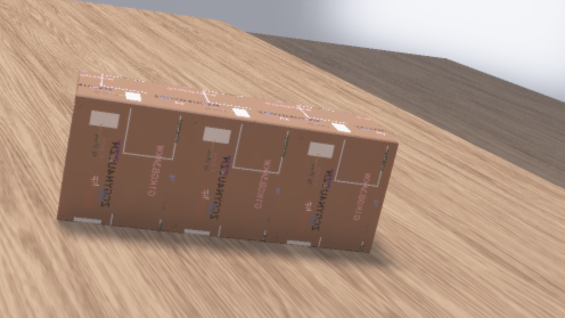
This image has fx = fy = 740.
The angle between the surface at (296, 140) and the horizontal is 90 degrees.
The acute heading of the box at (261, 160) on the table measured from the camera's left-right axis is 14 degrees.
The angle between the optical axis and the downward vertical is 73 degrees.
